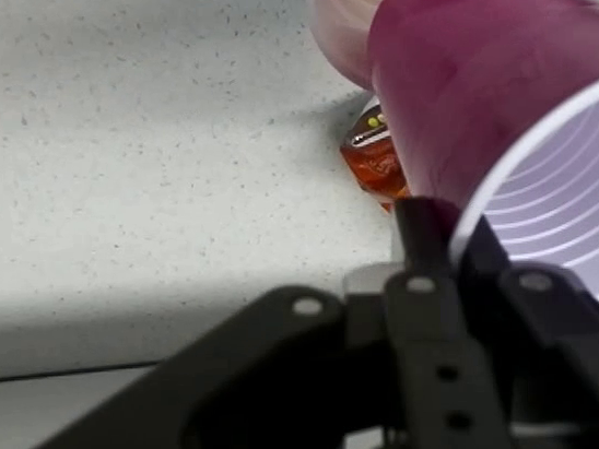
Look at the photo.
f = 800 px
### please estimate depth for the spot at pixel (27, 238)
478mm

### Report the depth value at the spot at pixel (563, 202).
213mm

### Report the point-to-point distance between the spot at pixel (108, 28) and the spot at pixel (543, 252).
255mm

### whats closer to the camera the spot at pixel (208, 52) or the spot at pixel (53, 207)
the spot at pixel (208, 52)

